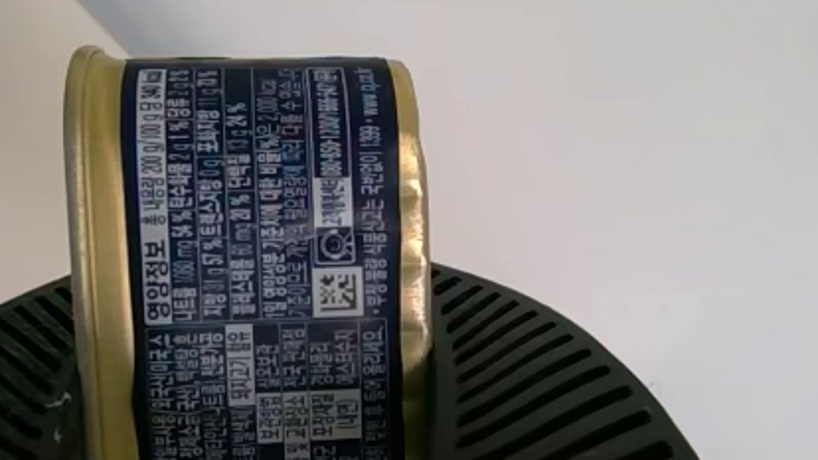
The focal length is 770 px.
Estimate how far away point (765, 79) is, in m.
0.548
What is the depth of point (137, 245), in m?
0.101
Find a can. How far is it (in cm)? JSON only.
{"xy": [249, 194], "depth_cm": 10.3}
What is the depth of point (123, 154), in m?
0.101
